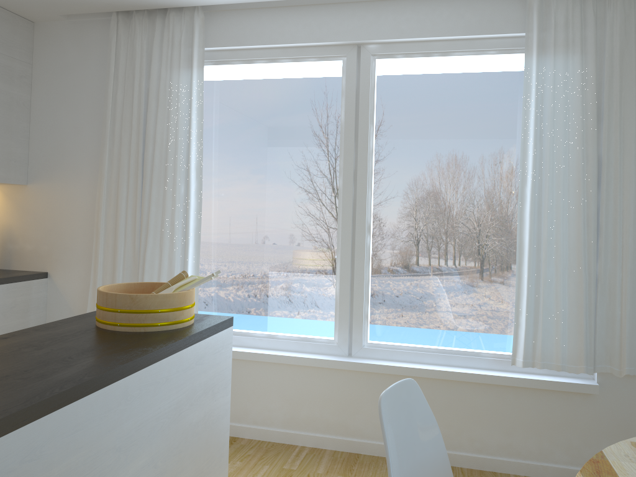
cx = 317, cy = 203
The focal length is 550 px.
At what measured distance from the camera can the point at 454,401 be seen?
3136 mm

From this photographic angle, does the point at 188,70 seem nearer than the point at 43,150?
Yes

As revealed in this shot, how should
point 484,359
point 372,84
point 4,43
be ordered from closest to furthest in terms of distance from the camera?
point 484,359 < point 372,84 < point 4,43

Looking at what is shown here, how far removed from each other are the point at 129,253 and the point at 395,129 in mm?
1875

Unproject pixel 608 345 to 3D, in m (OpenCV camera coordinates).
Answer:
(1.52, 0.74, 2.87)

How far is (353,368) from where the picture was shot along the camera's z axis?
323cm

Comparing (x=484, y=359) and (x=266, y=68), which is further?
(x=266, y=68)

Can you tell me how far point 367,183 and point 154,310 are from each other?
1.70 m

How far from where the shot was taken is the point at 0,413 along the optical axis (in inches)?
46.6

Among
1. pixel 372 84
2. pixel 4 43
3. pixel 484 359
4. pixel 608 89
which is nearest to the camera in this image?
pixel 608 89

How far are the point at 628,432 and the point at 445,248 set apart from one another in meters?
1.35

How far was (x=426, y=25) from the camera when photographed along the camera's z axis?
3235mm

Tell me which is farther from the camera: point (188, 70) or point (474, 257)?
point (188, 70)

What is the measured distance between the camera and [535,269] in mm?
2999

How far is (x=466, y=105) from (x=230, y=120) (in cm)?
150

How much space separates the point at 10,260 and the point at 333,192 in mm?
2362

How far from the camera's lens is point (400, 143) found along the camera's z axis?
132 inches

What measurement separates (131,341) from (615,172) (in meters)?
2.52

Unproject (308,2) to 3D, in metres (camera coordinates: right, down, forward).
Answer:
(-0.06, -1.24, 3.40)

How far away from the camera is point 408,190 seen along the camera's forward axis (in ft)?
10.9

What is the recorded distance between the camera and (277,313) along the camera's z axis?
3.50 metres

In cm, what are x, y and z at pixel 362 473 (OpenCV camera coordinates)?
(24, 147, 300)

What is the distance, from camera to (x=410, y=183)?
3322 millimetres
